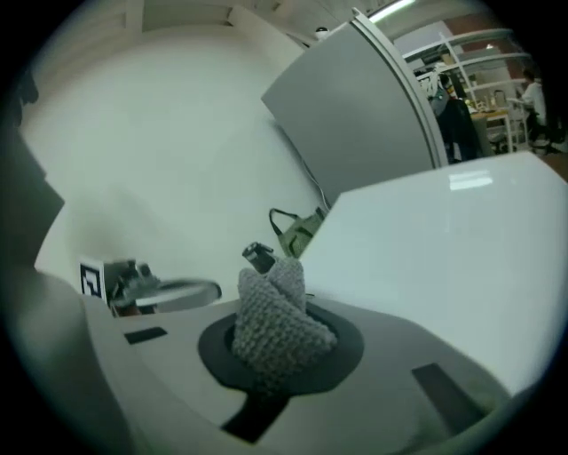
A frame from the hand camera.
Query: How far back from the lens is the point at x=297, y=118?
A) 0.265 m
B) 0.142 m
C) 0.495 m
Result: C
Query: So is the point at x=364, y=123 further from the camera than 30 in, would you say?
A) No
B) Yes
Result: A
